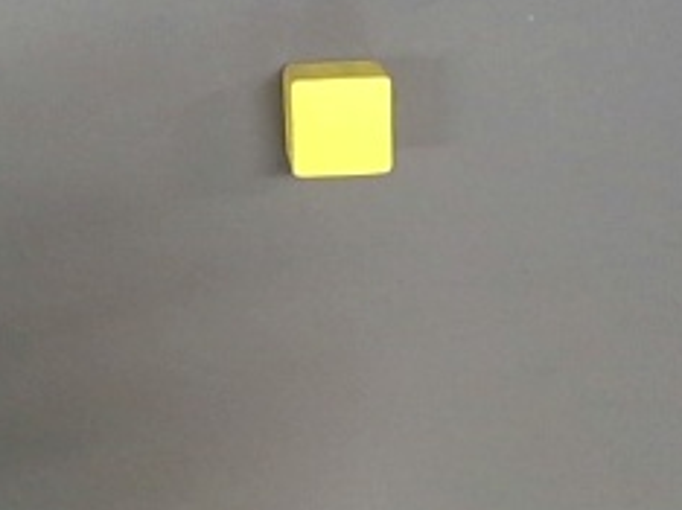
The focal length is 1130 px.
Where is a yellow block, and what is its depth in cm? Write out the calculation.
Pixel: (336, 106)
Endpoints: (338, 62), (338, 176)
Span in the image = 176 − 62 = 114 px
Real span ≈ 5.7 cm
Depth = focal length × real span / span in the image = 1130 × 5.7 / 114 = 56.5 cm
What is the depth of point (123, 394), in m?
0.649
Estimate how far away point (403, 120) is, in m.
0.605
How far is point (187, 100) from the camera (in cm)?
59.9
